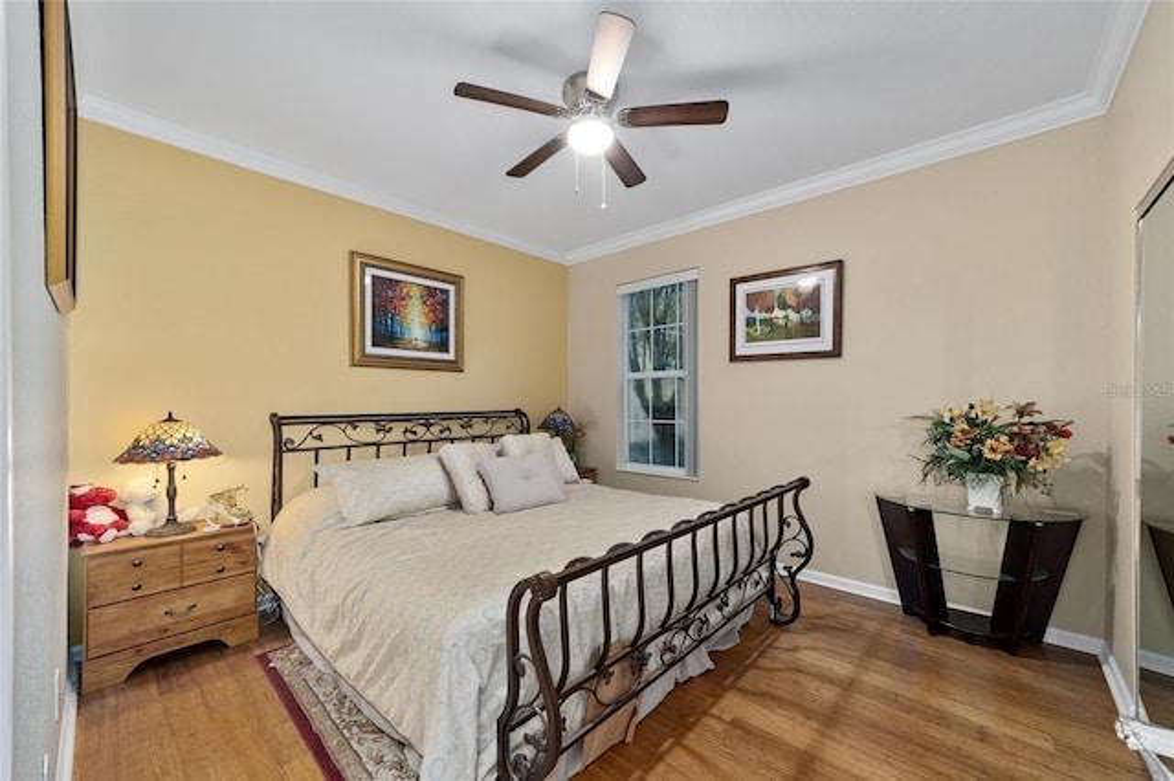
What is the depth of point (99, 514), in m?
2.221
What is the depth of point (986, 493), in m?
2.477
